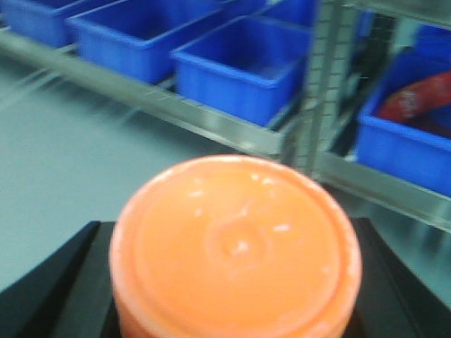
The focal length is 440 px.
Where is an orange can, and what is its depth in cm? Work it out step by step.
Position in the image: (234, 250)
Endpoints: (109, 255), (360, 255)
Span in pixels = 360 − 109 = 251 px
Real span ≈ 5.0 cm
Depth = focal length × real span ÷ span in pixels = 440 × 5.0 ÷ 251 = 8.8 cm
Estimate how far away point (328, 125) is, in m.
1.214
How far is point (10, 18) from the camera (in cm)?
163.3
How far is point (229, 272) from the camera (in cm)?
8.7
